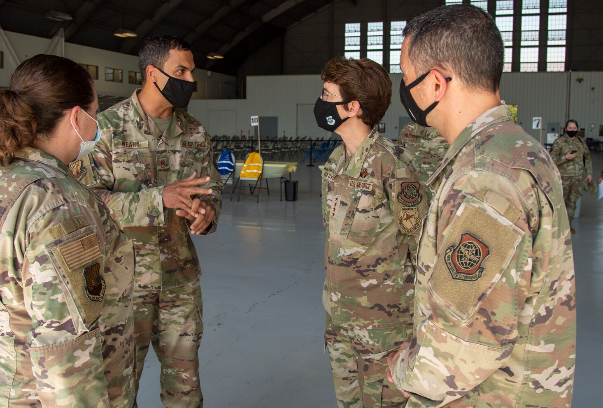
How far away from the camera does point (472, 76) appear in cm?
119

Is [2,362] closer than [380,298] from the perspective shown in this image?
Yes

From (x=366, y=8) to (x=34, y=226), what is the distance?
28880 millimetres

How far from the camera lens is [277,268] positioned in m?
5.26

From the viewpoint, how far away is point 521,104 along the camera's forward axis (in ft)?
80.7

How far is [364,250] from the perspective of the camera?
207 cm

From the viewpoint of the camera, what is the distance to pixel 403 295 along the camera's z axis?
2.12 meters

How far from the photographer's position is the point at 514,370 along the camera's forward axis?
1.16 meters

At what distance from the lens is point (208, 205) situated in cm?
215

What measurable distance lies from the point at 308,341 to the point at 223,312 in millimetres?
803

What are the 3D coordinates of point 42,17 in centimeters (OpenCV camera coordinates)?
(-1046, -752, 2002)

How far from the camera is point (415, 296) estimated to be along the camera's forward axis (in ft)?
4.19

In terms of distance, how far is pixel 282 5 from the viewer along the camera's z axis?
2707 cm

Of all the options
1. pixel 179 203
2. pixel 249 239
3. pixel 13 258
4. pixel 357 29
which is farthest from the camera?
pixel 357 29

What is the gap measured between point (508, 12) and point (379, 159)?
1058 inches

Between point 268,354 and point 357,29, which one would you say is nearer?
point 268,354

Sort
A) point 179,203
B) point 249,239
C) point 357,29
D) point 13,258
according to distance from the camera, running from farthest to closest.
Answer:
1. point 357,29
2. point 249,239
3. point 179,203
4. point 13,258

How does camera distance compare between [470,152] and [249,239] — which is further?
[249,239]

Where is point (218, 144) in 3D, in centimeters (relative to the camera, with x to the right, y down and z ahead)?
(-390, -277, 2395)

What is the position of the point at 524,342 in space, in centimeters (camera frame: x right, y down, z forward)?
(48, 30, 115)

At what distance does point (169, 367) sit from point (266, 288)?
7.71ft

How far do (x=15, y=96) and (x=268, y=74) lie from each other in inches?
1202

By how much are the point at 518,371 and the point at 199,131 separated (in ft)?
5.78
